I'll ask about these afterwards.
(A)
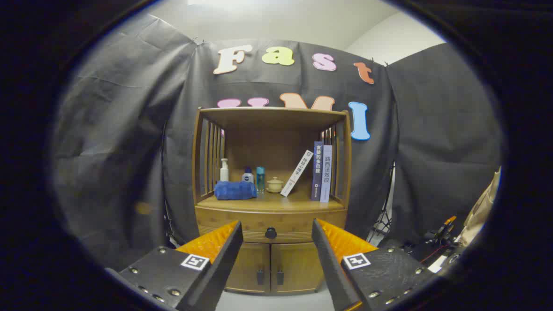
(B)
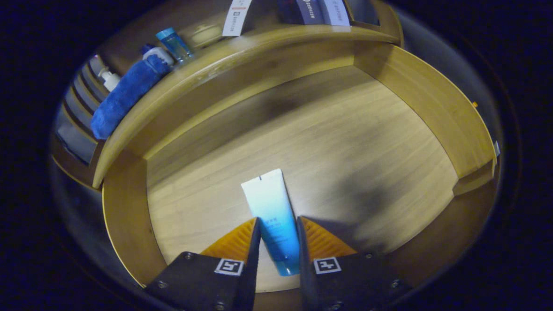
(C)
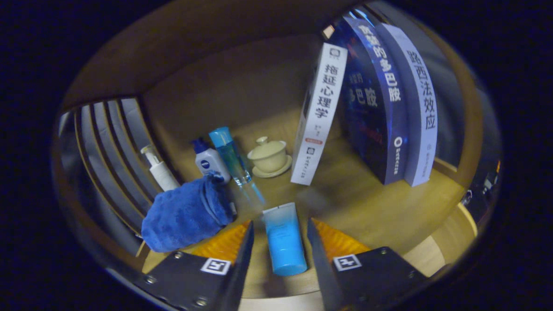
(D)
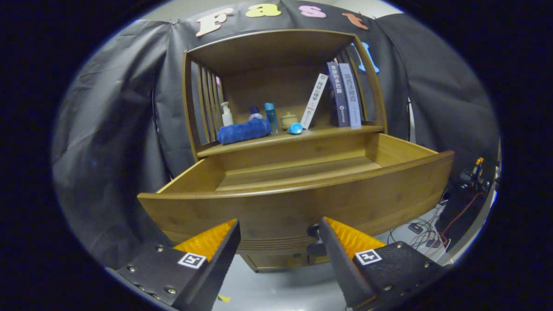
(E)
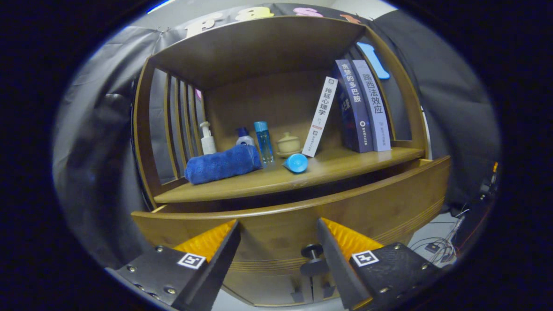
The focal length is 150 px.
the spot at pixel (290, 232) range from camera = 5.5in
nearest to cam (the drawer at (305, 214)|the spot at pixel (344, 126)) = the drawer at (305, 214)
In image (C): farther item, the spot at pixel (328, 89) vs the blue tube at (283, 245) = the spot at pixel (328, 89)
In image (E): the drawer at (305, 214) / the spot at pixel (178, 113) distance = 16.2in
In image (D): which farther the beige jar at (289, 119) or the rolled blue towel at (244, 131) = the beige jar
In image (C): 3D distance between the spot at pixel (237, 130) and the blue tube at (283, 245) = 11.8in
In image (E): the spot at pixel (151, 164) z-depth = 9.0in
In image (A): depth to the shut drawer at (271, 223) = 17.7in
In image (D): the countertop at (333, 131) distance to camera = 15.8in
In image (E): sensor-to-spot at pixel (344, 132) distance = 17.3in
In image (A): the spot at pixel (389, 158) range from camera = 37.7in
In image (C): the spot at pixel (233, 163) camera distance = 11.5in
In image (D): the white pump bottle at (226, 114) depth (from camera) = 23.2in
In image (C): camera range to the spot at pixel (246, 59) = 11.3in
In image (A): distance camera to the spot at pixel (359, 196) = 35.9in
